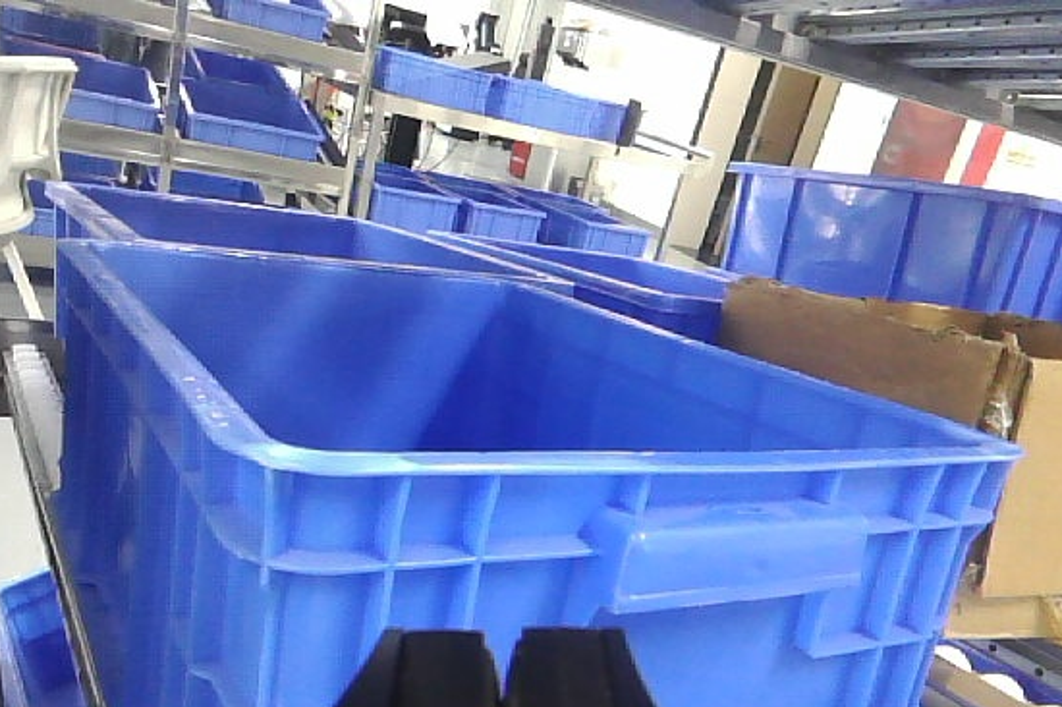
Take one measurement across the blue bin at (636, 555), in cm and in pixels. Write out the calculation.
Real span: about 40.5 cm
Edge pixels: (70, 551), (964, 558)
Span in the image = sqrt((964 - 70)^2 + (558 - 551)^2) = 894 px
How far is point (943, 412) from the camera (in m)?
0.651
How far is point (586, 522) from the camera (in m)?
0.283
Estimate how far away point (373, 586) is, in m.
0.250
